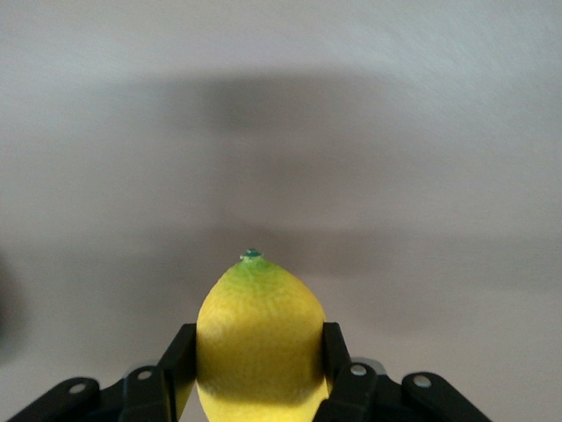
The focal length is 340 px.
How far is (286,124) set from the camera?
0.205 m

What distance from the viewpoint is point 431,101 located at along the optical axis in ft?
0.610

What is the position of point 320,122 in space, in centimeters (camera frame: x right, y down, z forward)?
(2.2, -5.3, 20.1)

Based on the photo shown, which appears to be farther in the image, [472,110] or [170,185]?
[170,185]

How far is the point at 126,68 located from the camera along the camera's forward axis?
0.210 m

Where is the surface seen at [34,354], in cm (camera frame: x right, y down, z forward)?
(-24.1, 13.8, 32.6)

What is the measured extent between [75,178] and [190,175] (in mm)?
91

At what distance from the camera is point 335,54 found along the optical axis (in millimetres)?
186

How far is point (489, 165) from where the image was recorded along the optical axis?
0.192m

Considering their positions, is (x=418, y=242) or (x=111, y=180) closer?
(x=418, y=242)

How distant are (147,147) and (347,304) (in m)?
0.175

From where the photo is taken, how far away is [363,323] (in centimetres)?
24.5

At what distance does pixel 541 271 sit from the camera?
20.8 cm

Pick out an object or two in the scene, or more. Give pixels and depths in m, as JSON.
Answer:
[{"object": "lemon", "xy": [259, 330], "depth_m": 0.125}]

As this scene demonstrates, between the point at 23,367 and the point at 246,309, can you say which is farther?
the point at 23,367

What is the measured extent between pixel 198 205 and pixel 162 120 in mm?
60

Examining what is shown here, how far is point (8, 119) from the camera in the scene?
0.784 ft

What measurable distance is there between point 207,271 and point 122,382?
140 millimetres
